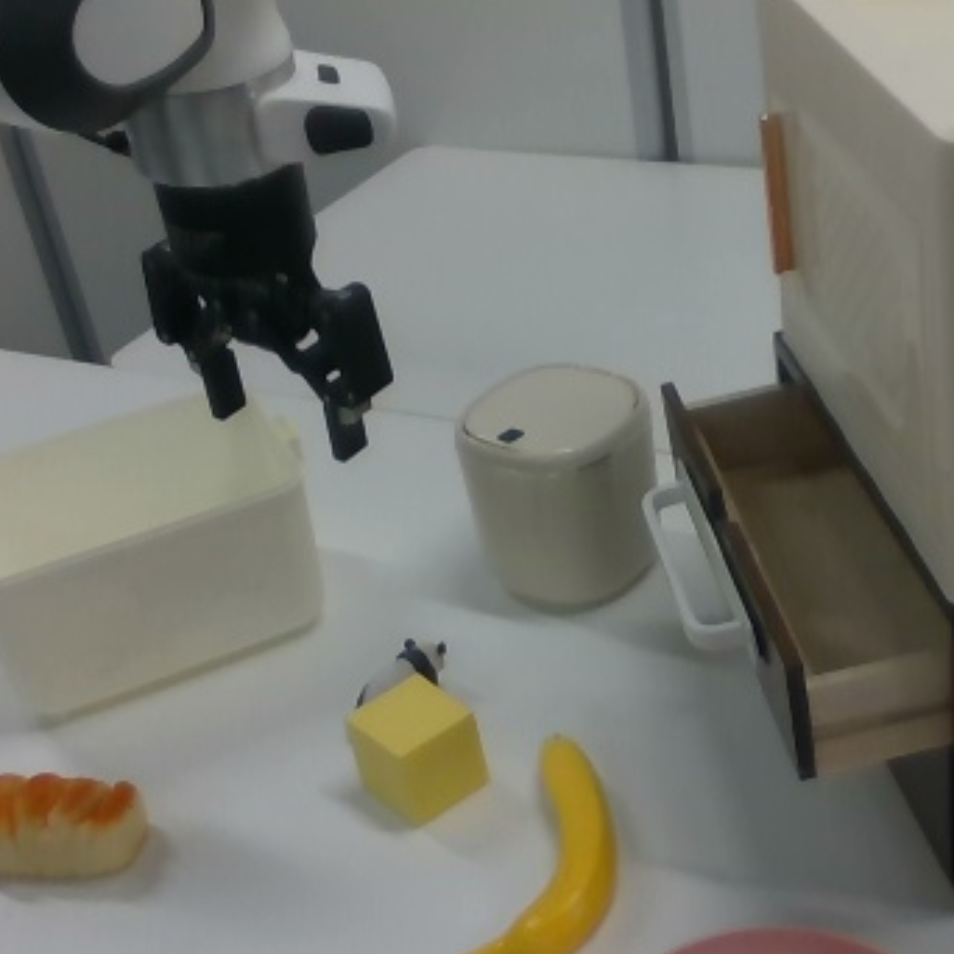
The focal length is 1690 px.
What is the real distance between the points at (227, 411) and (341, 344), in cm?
13.7
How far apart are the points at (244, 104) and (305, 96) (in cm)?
3.0
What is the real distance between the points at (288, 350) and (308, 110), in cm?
13.0
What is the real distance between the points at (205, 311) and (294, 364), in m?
0.060
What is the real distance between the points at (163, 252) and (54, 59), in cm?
22.6
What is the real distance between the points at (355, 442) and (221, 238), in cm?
13.5
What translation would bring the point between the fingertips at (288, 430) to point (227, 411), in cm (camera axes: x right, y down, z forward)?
-3.8, -1.2, 1.7
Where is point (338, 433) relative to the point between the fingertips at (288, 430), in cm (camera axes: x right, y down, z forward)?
3.5, 0.4, -4.0
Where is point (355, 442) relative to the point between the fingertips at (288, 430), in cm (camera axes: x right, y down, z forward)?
4.3, 0.8, -3.8
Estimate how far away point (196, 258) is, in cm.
85.1
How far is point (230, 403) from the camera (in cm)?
97.0
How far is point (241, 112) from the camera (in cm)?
80.1
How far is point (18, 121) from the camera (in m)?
0.725
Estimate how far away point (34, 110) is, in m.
0.710
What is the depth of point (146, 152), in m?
0.816
